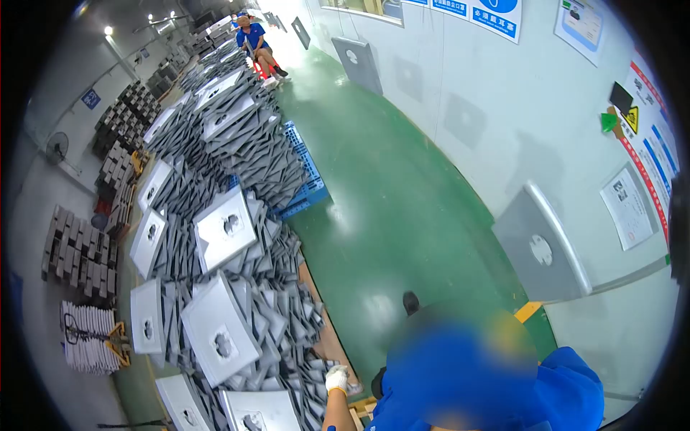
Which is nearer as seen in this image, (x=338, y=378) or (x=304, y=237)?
(x=338, y=378)

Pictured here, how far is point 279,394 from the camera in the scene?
0.595 metres

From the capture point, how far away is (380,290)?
1359 mm

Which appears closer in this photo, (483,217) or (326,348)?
(326,348)

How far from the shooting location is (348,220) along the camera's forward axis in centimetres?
162.6

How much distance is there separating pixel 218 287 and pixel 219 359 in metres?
0.271

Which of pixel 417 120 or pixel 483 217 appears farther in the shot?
pixel 417 120

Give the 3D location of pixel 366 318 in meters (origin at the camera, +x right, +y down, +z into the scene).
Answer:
(0.122, 0.545, 1.264)

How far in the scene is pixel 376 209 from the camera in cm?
157.9

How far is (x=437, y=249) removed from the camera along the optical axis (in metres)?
1.403

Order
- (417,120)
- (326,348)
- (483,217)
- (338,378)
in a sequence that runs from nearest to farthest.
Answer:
(338,378)
(326,348)
(483,217)
(417,120)

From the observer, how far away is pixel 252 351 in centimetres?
57.7

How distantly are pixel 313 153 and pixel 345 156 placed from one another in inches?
12.77

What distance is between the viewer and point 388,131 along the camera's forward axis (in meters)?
1.710

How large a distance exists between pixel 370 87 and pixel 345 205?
87.8 centimetres

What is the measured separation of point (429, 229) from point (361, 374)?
105.8cm

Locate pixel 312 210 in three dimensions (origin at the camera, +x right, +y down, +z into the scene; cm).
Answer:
(-25.9, -13.7, 168.4)

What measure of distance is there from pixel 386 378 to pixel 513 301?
1.031 m

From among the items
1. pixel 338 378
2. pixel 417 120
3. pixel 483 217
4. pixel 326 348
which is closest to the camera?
pixel 338 378

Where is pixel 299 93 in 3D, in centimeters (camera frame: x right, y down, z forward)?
(-53.0, -155.7, 217.3)

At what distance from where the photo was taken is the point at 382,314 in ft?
4.039

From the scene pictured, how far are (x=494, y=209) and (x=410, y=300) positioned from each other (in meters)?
0.815

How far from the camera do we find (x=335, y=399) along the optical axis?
0.487 meters
